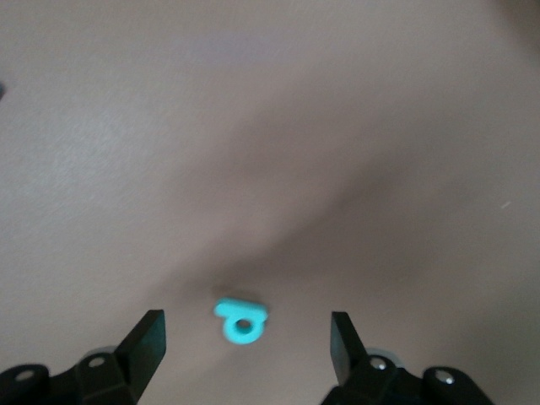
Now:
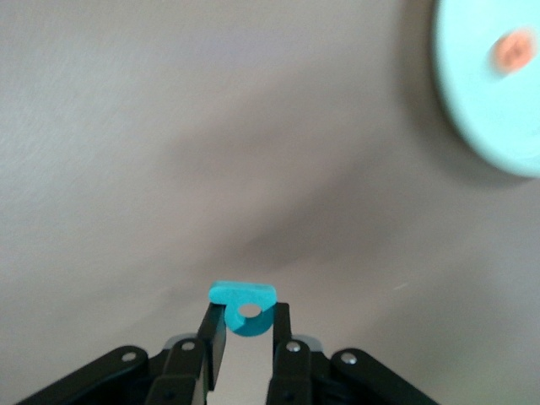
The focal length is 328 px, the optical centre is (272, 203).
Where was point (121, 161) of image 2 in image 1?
[195, 74]
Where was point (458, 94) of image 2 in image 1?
out of view
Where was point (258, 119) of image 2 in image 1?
[336, 14]
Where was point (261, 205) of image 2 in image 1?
[347, 113]
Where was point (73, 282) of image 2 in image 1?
[154, 217]
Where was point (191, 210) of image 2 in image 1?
[273, 124]
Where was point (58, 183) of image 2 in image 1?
[132, 105]
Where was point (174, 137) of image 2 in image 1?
[248, 43]
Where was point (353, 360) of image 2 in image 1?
on the gripper
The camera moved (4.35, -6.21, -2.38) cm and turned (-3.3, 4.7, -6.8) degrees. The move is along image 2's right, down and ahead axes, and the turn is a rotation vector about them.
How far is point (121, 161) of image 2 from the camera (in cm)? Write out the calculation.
Match in image 1: (195, 74)
Lens distortion: small
With the camera's turn undone = (195, 74) rotated by (3.3, -4.7, 6.8) degrees = (182, 38)
Disparity in y = 38 − 161 = -123 px
Pixels from centre = 38 − 203 = -165 px
Depth = (focal length × move down − pixels from centre × move ahead) ÷ disparity = (328 × (-6.21) − (-165) × (-2.38)) ÷ (-123) = (-2036.88 − 392.7) ÷ (-123) = -2429.58 ÷ (-123) = 19.8 cm
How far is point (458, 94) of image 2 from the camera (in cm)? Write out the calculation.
Match in image 1: out of view, so can't triangulate
Estimated depth ≈ 21.9 cm
